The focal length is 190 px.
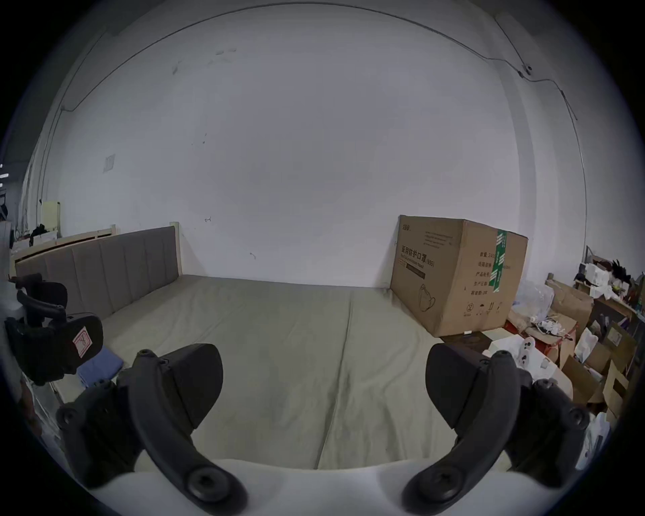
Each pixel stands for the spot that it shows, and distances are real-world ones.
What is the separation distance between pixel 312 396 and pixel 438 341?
0.553m

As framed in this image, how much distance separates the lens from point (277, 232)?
1151 millimetres

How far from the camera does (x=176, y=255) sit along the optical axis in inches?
42.65

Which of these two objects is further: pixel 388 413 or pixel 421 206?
pixel 421 206

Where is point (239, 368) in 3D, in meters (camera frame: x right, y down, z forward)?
(-0.241, 0.320, 0.461)

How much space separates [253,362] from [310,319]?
32.9 cm

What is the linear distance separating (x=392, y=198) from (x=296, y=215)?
0.613 m

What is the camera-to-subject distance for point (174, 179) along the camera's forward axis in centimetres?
102.0

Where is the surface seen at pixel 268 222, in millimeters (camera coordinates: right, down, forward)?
(-332, -220, 1133)

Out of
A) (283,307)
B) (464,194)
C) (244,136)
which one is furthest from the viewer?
(464,194)

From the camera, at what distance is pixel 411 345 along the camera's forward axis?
2.036ft

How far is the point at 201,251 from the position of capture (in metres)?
1.147

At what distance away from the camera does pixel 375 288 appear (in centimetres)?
120.7

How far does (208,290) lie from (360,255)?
0.948 metres

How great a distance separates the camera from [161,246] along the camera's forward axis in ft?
2.968

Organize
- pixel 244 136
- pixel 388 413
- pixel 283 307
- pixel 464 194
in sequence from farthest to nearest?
pixel 464 194
pixel 244 136
pixel 283 307
pixel 388 413

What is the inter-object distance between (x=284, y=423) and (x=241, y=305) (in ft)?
2.035

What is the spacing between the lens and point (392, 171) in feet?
3.546

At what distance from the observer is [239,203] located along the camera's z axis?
1096mm

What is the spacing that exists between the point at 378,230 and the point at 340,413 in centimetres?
103.4

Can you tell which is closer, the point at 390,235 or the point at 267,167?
the point at 267,167

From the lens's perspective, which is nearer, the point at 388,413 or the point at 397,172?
the point at 388,413

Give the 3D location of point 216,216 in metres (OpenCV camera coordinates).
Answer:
(-0.690, -0.275, 1.104)
